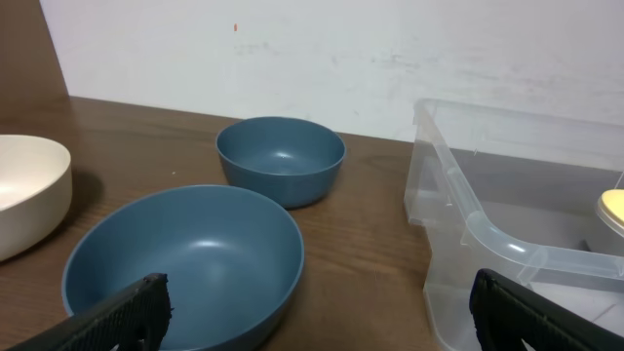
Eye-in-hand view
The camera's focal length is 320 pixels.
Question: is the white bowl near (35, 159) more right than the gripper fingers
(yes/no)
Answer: No

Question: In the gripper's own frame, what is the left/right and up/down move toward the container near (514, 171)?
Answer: 26.7 centimeters to the right and 10.6 centimeters down

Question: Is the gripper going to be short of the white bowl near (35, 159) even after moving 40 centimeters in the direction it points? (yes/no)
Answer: No

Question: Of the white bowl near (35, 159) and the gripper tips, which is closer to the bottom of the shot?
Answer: The gripper tips

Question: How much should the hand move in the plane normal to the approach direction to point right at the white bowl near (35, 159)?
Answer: 30.8 centimeters to the left and 6.4 centimeters down

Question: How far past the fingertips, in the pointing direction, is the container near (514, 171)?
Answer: 31.0 centimeters

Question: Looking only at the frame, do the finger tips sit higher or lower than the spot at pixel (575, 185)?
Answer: Lower

